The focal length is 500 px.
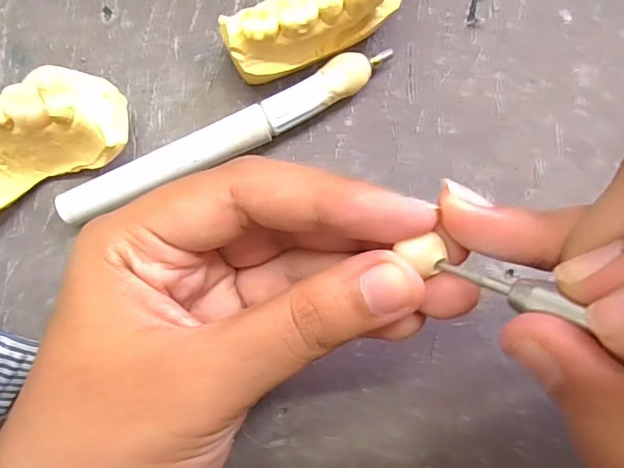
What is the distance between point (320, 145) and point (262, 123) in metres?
0.022

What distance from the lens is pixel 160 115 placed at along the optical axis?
164mm

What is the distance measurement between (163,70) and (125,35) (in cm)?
1.8

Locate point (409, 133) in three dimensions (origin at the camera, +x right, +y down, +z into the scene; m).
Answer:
(0.030, -0.032, 0.164)

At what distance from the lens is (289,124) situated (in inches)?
6.12

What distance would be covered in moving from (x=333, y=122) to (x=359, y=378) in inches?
3.32

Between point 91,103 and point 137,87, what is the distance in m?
0.024

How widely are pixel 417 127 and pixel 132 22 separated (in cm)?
10.0

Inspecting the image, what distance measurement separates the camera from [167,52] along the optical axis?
164mm

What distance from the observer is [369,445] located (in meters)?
0.165

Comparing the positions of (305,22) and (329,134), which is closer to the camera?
(305,22)

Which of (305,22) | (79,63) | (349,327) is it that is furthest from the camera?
(79,63)

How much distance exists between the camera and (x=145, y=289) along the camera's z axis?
0.378ft

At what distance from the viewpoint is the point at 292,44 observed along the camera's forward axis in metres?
0.148

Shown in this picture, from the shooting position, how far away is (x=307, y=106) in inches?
6.06

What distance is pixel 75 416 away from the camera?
0.332 ft

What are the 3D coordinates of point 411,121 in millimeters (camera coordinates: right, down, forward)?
(31, -36, 164)

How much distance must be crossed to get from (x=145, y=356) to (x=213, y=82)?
3.81 inches

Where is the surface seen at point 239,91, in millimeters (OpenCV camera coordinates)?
(-24, -47, 164)

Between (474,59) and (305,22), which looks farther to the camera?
(474,59)

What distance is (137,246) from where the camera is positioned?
115mm

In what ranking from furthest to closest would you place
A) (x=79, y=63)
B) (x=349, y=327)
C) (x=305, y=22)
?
(x=79, y=63)
(x=305, y=22)
(x=349, y=327)

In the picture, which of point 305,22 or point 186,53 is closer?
point 305,22
